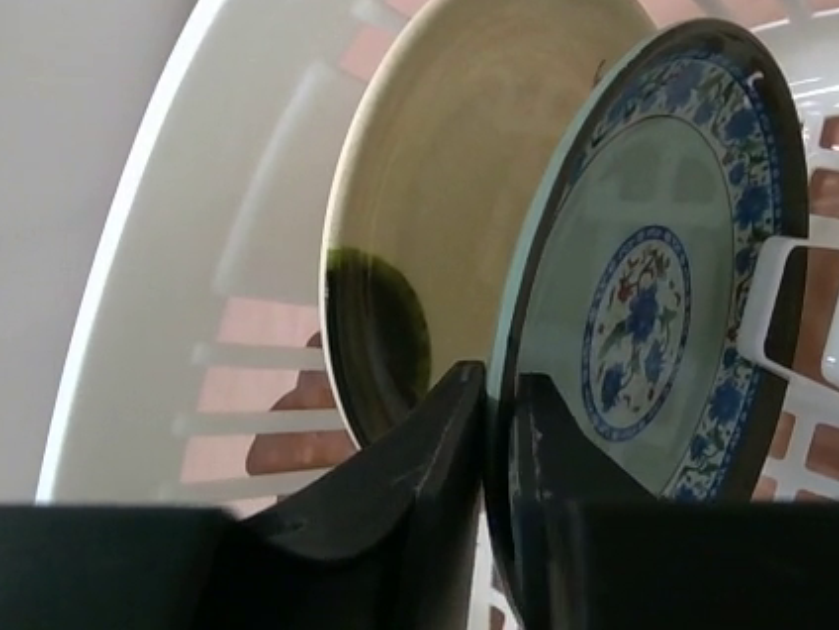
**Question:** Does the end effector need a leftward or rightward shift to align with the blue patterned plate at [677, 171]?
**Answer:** Right.

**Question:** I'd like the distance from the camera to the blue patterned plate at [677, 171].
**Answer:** 0.187m.

